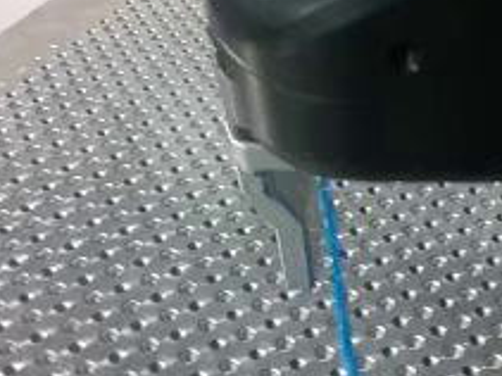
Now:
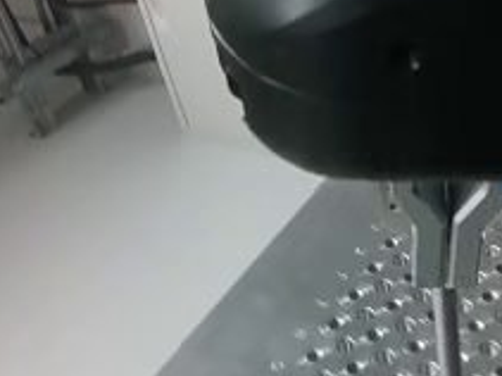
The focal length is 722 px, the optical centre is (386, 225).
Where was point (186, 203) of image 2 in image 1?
out of view
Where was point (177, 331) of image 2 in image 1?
out of view
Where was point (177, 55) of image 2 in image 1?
out of view
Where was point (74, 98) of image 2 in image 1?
out of view
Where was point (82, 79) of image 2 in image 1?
out of view
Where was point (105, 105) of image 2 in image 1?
out of view
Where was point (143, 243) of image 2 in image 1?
out of view
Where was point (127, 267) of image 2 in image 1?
out of view
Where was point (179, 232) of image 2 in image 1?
out of view
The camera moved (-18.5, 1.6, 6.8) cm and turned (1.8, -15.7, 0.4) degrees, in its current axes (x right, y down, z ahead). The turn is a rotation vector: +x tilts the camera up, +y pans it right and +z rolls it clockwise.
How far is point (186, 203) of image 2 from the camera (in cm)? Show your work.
In image 1: out of view, so can't triangulate
Depth by eye ≈ 165.2 cm
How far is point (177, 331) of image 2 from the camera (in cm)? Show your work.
In image 1: out of view, so can't triangulate
Depth by eye ≈ 134.8 cm
